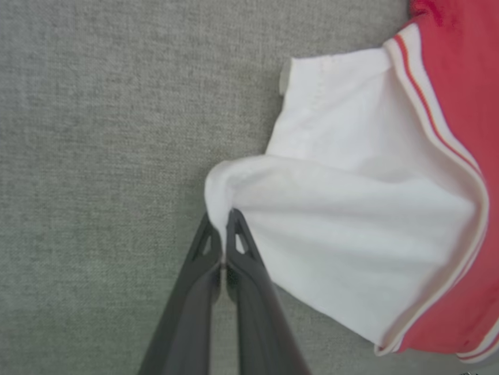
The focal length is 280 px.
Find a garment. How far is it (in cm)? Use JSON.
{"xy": [408, 197], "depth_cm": 11.5}
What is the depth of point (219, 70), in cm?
10.5
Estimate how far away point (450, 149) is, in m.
0.12
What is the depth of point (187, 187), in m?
0.11
